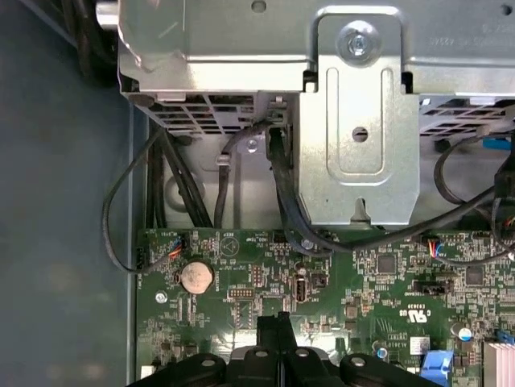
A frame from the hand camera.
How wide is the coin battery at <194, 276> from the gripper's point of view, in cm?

2.1 centimetres

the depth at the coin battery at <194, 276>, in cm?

20.1 centimetres

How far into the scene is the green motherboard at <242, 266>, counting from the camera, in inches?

8.1 inches

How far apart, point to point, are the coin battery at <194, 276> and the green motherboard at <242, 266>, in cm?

3.1 centimetres

